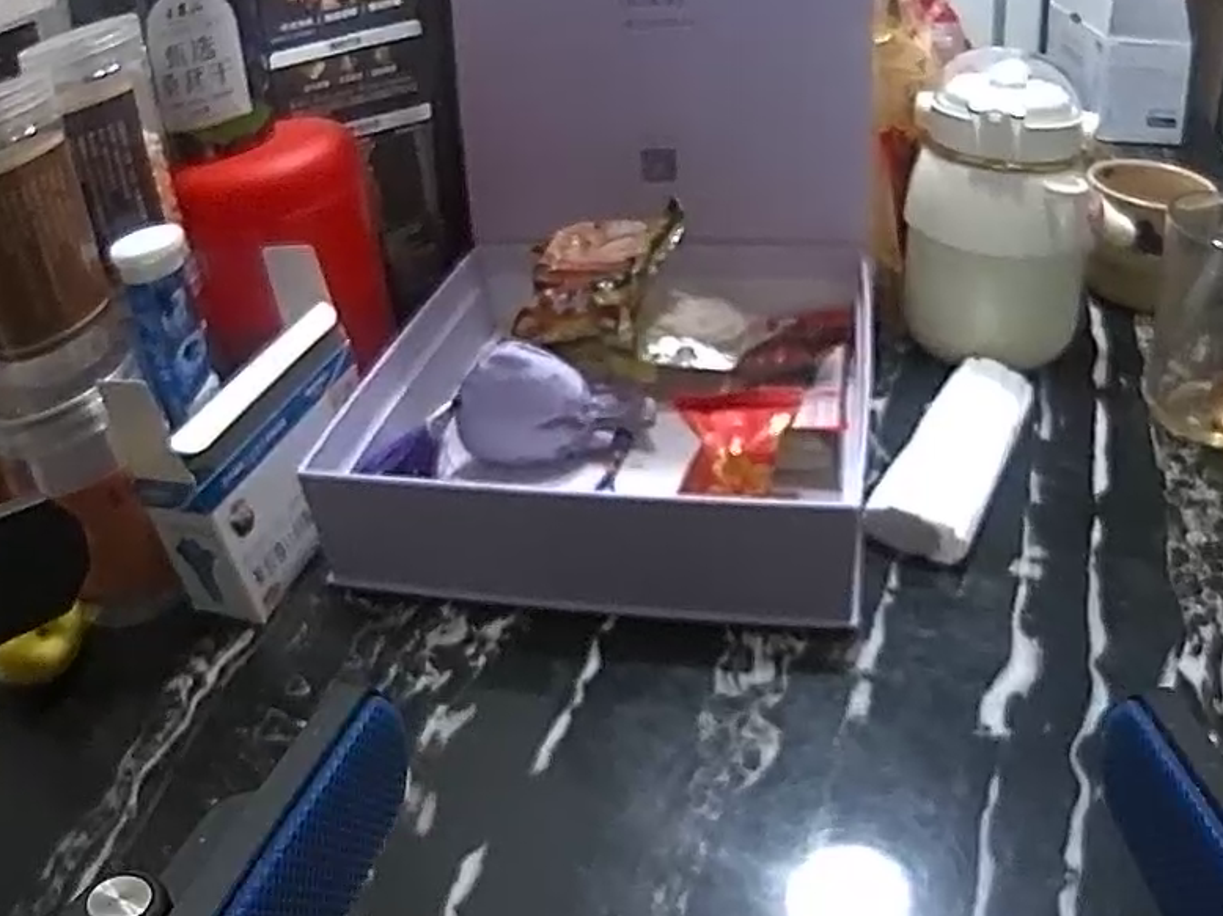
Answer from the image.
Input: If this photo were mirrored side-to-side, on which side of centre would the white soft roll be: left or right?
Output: left
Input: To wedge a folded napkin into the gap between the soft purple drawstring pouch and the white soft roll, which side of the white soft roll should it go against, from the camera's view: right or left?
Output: left
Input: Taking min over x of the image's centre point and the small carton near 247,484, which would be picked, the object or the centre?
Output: the object
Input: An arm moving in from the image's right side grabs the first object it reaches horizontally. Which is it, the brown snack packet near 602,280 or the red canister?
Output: the brown snack packet
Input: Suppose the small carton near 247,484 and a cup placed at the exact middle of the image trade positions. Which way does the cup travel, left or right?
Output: left
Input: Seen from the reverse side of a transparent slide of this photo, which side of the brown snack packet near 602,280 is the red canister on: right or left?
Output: right
